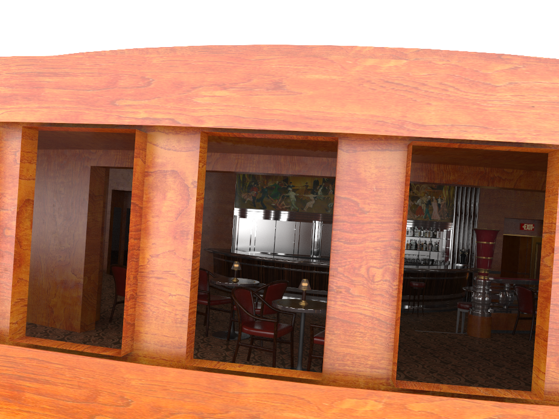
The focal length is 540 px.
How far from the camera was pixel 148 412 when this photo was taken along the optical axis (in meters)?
3.22

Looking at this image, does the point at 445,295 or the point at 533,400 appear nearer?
the point at 533,400

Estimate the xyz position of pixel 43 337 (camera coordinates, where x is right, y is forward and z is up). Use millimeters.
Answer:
(-2730, 6102, -1485)

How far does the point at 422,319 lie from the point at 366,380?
8821 mm

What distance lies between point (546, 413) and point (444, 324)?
850 centimetres

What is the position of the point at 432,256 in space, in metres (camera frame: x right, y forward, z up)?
(4.45, 15.60, -1.37)

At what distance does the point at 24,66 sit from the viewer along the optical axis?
11.5ft

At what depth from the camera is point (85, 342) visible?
605cm

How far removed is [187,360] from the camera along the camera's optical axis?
10.8 ft

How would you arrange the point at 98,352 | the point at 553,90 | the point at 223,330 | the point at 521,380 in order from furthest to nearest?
the point at 223,330
the point at 521,380
the point at 98,352
the point at 553,90

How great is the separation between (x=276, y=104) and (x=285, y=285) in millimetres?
3781

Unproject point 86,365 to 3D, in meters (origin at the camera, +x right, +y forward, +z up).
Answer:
(-1.21, 3.32, -0.98)

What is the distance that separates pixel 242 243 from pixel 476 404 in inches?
493

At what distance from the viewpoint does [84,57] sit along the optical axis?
3397 mm

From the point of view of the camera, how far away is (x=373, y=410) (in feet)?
10.0

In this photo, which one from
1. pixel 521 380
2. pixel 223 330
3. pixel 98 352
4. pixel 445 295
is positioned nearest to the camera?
pixel 98 352

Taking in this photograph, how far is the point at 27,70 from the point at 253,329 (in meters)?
3.08

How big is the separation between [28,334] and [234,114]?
14.9 feet

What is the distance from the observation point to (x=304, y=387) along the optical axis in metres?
3.09

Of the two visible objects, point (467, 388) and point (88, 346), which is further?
point (88, 346)

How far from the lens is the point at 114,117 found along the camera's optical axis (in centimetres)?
334

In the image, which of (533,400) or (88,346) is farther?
(88,346)

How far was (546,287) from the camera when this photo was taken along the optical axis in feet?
10.3
